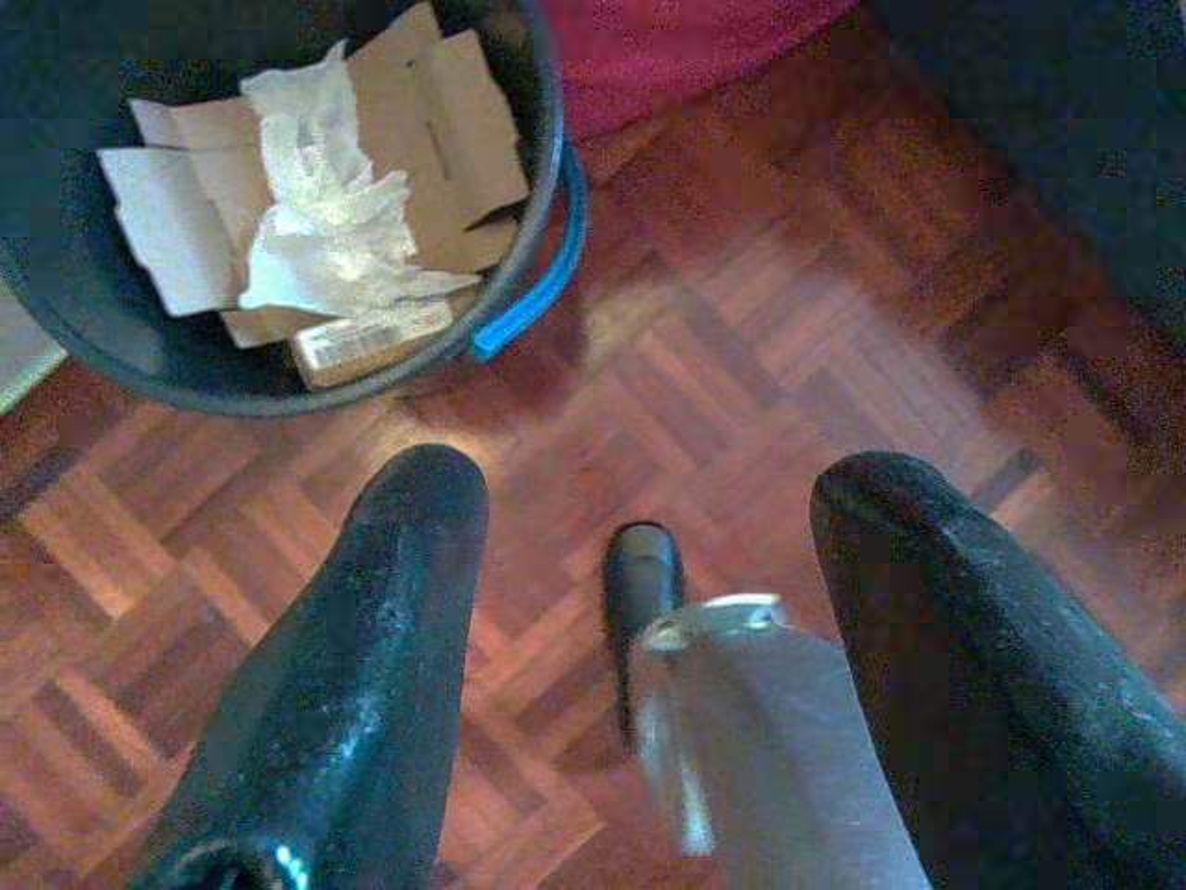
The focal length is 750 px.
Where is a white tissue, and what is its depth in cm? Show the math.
Position in the image: (336, 245)
Endpoints: (273, 70), (366, 311)
Apparent span = √((366 − 273)² + (311 − 70)²) = 258 px
Physical span ≈ 17.6 cm
Depth = focal length × physical span / apparent span = 750 × 17.6 / 258 = 51.2 cm
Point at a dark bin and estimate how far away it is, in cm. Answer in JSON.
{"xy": [80, 56], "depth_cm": 40.6}
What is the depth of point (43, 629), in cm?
62.7
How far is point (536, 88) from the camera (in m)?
0.37
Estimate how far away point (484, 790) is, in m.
0.63
